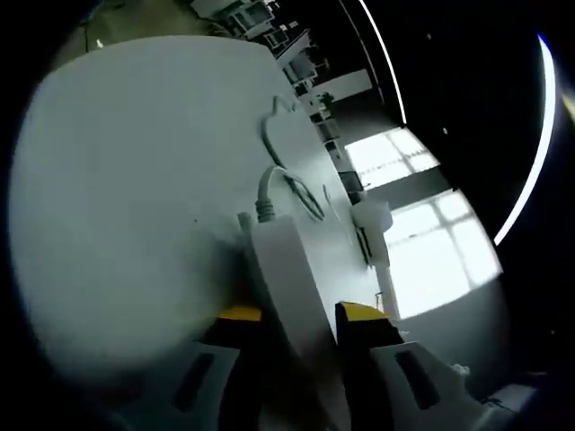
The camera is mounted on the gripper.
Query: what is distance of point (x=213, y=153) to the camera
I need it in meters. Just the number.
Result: 0.130
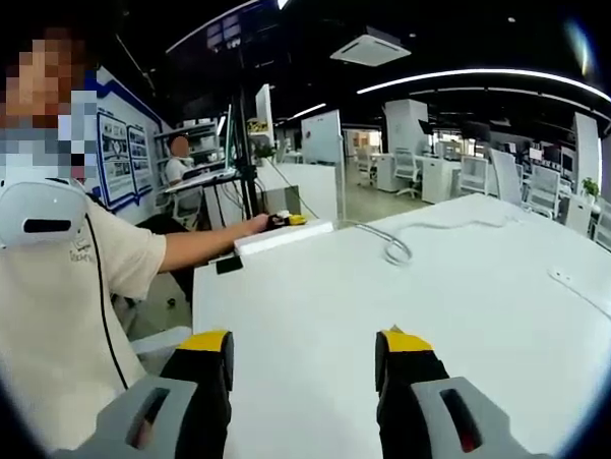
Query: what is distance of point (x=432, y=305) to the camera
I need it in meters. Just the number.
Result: 0.232
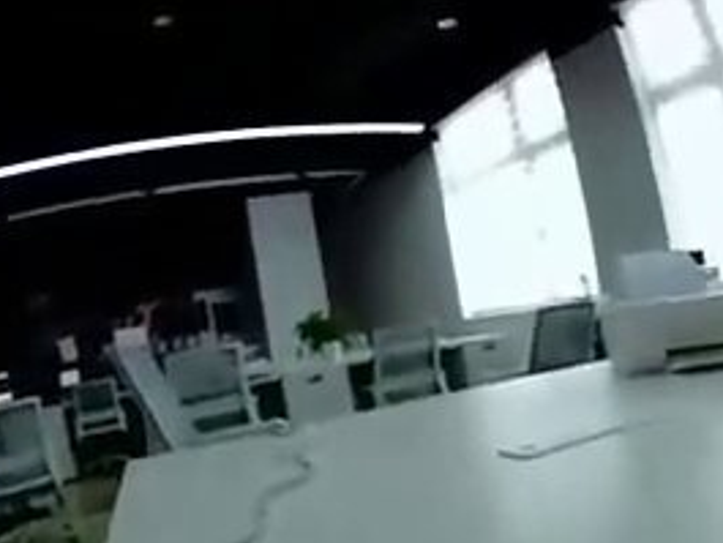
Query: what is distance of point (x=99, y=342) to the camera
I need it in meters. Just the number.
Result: 4.839
